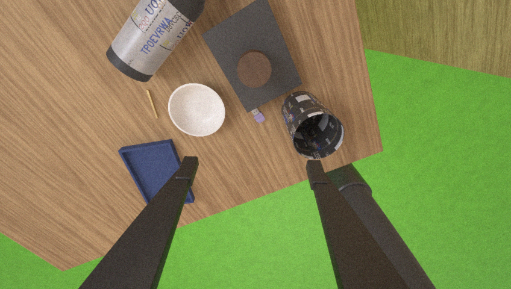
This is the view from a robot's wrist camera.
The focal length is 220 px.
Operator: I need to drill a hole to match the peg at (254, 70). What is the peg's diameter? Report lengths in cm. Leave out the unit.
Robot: 5
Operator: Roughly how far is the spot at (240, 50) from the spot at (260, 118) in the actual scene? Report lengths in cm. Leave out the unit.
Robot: 13
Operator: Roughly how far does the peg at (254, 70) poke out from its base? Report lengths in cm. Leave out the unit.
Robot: 4
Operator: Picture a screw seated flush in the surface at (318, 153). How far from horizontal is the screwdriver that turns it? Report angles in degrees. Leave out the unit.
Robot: 0
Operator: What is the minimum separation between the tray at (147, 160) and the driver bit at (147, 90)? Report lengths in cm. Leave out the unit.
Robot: 5
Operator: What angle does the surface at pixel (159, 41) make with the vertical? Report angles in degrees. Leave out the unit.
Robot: 57
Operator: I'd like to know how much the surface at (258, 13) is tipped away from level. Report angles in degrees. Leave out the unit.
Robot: 0
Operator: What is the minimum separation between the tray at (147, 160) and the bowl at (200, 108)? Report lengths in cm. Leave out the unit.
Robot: 4
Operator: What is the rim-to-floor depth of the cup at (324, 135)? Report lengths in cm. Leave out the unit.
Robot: 11
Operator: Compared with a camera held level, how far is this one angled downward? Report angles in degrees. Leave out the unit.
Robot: 61
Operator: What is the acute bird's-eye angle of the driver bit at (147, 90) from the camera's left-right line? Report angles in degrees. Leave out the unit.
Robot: 84
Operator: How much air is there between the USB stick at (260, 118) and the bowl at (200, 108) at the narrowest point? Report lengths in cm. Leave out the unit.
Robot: 5
